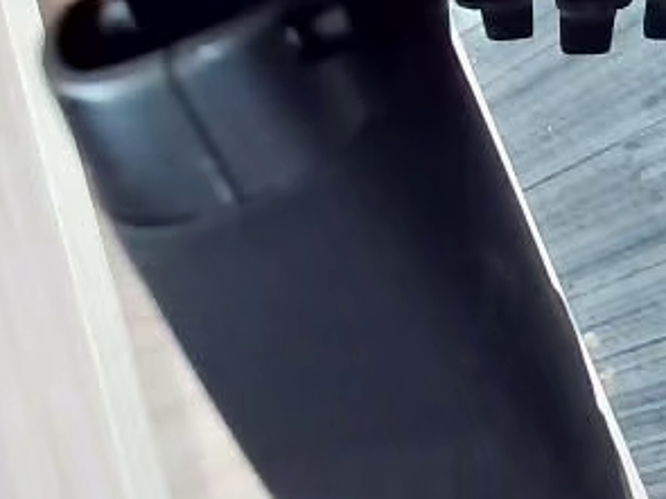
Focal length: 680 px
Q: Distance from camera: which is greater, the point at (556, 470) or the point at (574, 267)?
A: The point at (574, 267)
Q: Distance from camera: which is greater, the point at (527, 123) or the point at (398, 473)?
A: The point at (527, 123)
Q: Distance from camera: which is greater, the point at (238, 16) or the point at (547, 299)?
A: The point at (547, 299)
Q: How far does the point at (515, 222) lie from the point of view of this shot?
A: About 67 mm
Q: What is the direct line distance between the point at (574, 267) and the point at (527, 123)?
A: About 152 mm
